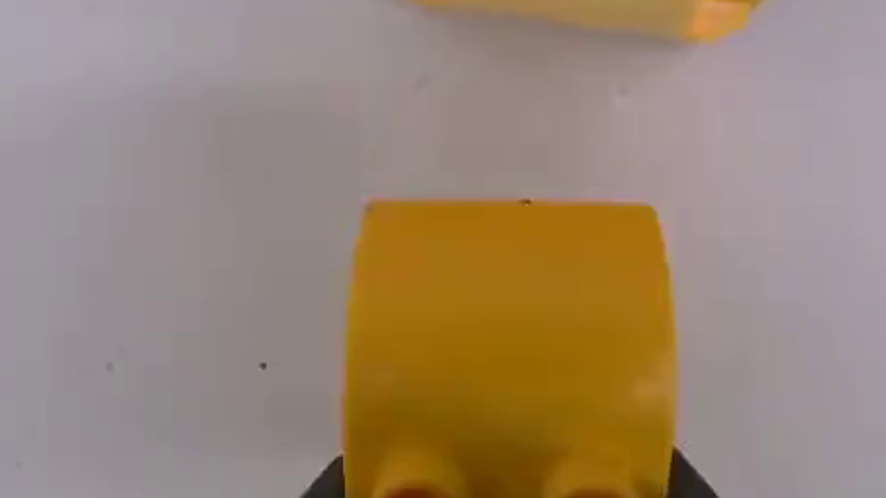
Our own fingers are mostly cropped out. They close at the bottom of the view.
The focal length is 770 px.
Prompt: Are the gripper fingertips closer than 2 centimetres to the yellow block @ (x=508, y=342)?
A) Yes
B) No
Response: B)

